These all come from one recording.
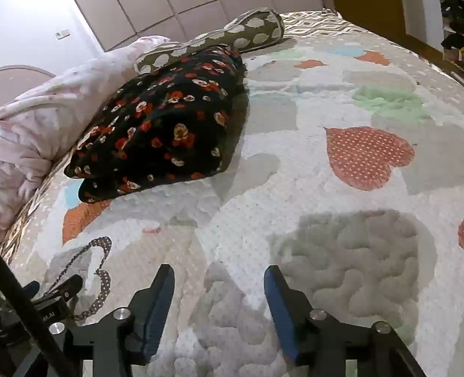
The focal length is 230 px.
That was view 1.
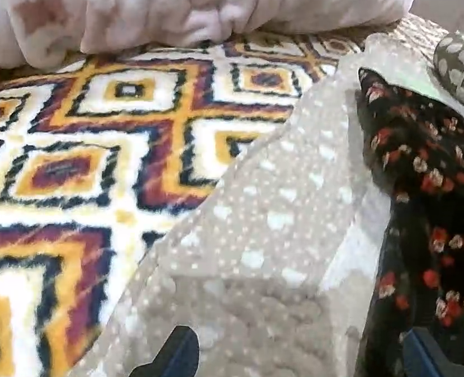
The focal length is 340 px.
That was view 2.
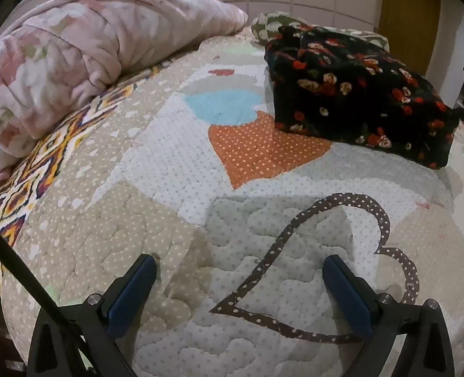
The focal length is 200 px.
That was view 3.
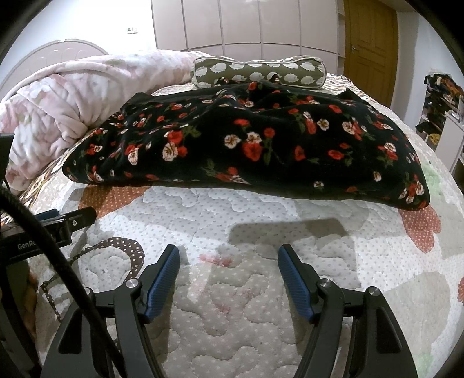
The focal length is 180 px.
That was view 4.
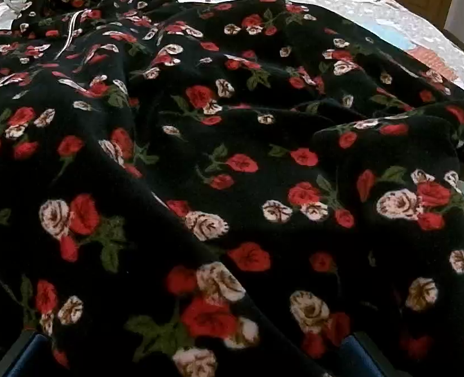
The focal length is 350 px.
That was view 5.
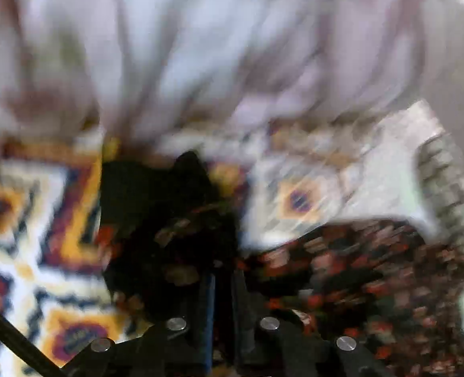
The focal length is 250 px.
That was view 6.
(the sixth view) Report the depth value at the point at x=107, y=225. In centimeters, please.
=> 16.3 cm
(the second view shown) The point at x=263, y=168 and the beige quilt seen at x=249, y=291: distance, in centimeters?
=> 10.6 cm
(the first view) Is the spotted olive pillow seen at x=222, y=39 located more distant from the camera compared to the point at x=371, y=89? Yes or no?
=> Yes
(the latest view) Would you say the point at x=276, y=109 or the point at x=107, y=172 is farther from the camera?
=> The point at x=276, y=109
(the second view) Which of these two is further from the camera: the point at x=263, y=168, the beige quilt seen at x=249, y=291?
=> The point at x=263, y=168
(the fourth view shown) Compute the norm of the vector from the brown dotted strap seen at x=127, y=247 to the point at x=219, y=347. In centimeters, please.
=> 10.5 cm
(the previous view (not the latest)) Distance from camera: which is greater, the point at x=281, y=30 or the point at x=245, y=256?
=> The point at x=281, y=30
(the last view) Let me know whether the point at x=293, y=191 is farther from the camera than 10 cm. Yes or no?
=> Yes
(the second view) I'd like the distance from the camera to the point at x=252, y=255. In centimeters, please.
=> 20.5 cm
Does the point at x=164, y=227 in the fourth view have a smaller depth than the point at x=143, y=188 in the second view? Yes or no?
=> Yes
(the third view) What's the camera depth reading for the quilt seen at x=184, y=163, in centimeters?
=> 15.5 cm
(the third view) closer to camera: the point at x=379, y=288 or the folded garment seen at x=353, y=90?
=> The point at x=379, y=288
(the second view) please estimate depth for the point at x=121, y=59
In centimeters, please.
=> 34.7 cm
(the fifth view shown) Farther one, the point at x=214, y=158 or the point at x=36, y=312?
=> The point at x=214, y=158
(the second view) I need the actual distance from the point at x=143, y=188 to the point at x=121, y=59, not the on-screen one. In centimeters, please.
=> 19.2 cm
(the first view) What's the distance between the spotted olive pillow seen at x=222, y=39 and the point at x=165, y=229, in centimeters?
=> 52.3 cm
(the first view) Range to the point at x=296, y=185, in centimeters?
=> 19.0 cm
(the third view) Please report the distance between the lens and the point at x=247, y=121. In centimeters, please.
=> 18.9 cm
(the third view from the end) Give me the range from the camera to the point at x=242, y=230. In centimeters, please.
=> 13.1 cm
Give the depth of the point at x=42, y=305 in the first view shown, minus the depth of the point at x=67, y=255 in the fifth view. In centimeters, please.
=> 3.6 cm
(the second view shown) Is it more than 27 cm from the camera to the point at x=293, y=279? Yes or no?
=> No
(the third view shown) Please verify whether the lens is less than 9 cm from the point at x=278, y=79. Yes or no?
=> No
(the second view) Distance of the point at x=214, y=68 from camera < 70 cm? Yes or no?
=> Yes
